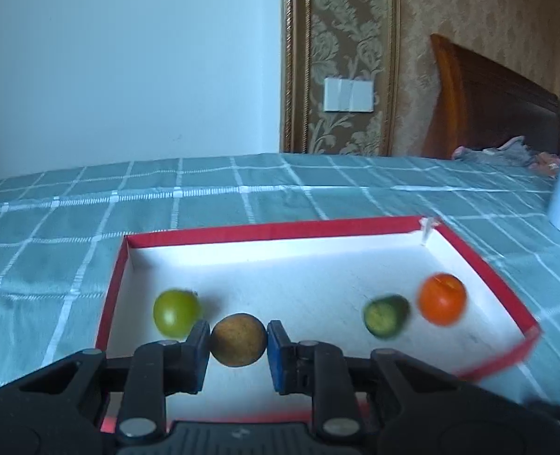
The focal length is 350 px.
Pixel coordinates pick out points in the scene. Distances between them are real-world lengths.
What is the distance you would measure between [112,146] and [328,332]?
69.6 cm

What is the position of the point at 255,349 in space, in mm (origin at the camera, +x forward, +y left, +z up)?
(132, 9, -48)

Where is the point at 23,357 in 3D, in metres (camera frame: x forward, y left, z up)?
(0.188, 0.184, -0.094)

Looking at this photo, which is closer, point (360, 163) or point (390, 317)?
point (390, 317)

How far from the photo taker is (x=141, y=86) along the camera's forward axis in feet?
2.303

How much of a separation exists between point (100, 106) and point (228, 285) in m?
0.620

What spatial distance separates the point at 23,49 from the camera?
52.3cm

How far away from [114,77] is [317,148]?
1.778ft

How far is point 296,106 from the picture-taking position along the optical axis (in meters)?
0.821

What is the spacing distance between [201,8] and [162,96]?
0.775 feet

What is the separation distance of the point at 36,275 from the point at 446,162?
0.774 meters

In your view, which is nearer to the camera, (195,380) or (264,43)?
(195,380)

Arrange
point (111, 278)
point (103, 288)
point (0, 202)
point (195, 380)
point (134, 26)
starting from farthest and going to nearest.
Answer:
point (134, 26) → point (0, 202) → point (103, 288) → point (111, 278) → point (195, 380)

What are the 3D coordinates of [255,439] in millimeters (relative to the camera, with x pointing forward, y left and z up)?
(55, 4, -39)

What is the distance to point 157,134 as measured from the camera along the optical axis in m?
0.769

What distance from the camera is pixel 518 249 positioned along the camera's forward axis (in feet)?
1.262

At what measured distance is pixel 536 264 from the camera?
35.2cm

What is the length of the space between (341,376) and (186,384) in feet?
0.149

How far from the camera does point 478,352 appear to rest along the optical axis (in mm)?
230

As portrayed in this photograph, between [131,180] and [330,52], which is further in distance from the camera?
[330,52]

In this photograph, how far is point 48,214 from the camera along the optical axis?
1.262ft

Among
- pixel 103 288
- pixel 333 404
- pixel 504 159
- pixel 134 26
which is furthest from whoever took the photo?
pixel 504 159

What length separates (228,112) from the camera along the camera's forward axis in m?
0.831
